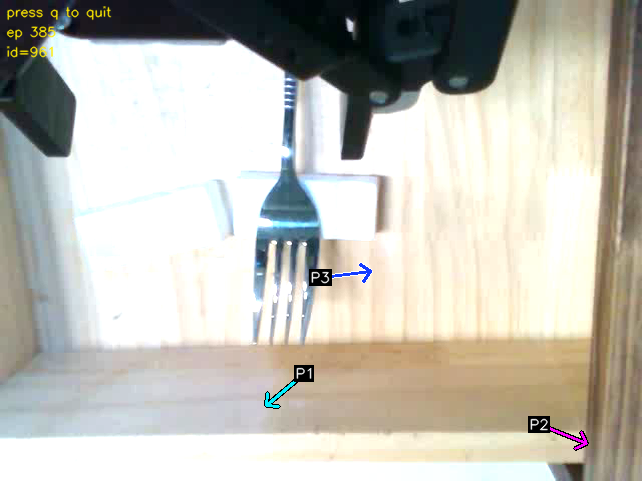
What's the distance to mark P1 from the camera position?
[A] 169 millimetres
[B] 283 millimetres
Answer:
[B] 283 millimetres
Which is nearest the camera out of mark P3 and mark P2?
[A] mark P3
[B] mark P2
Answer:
[B] mark P2
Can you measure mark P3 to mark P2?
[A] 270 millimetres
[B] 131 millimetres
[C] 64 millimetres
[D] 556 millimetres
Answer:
[B] 131 millimetres
